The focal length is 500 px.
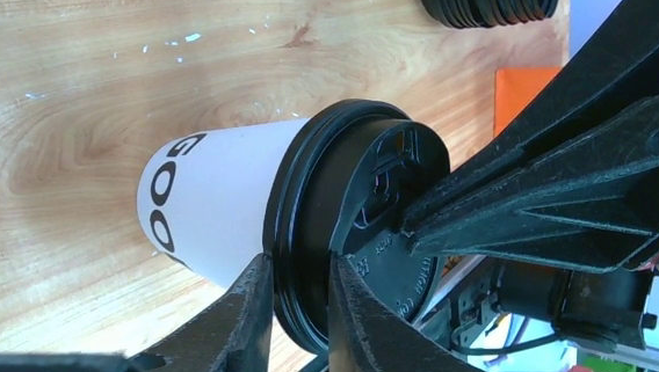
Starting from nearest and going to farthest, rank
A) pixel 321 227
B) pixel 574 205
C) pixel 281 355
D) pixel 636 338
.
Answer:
1. pixel 321 227
2. pixel 574 205
3. pixel 281 355
4. pixel 636 338

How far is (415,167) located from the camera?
0.559 ft

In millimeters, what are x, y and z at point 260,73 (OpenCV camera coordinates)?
(-38, -61, 273)

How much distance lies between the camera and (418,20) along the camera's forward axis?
38.9 centimetres

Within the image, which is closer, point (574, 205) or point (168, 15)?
point (574, 205)

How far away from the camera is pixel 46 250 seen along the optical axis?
0.639ft

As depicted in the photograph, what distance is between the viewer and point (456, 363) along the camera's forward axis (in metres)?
0.076

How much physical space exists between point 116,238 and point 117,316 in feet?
0.120

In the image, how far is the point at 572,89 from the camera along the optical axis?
0.158 meters

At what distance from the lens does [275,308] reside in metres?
0.147

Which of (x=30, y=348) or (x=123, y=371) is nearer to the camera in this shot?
(x=123, y=371)

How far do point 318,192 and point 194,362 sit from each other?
0.258 feet

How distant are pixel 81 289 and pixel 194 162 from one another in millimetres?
76

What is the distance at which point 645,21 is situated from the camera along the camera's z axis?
0.487 feet

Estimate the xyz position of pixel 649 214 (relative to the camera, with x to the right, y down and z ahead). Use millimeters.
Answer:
(104, 10, 168)

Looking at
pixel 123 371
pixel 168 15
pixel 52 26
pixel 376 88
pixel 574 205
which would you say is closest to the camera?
pixel 123 371

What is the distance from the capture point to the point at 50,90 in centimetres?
19.1

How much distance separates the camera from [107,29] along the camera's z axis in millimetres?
206

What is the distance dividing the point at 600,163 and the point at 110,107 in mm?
184

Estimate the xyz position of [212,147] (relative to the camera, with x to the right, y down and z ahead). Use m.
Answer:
(-0.046, -0.015, 0.195)

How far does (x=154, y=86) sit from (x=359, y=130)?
0.116m

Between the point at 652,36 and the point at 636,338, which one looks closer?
the point at 652,36

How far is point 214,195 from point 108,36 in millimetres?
90
